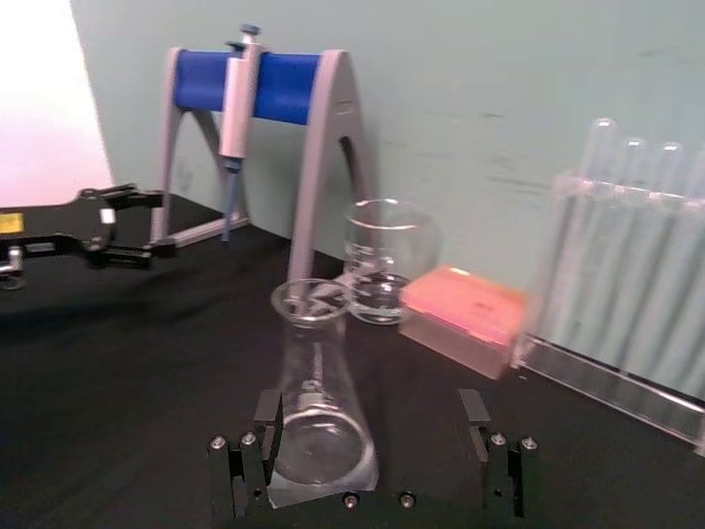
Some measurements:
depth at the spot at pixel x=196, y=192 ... 84 centimeters.
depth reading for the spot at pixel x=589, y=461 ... 32 centimeters.
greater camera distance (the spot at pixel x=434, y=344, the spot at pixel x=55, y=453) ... The spot at pixel x=434, y=344.
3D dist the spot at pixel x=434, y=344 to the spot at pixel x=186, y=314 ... 28 centimeters.
